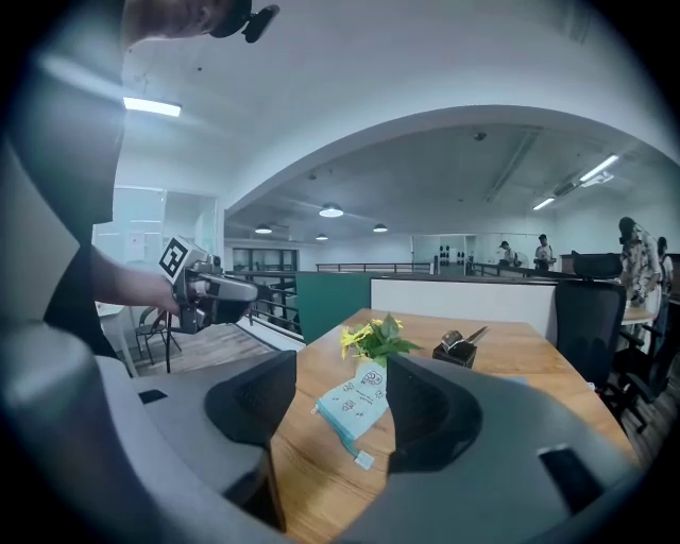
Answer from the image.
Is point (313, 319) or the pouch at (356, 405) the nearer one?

The pouch at (356, 405), by the look of it.

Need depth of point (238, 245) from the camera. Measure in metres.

Close to 4.486 metres.

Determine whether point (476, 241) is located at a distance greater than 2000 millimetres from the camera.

Yes.

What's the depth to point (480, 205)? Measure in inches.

156.6 inches or so.

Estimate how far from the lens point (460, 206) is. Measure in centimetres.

That's 421.0 centimetres.

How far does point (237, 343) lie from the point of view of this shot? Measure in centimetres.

203.5 centimetres or so.

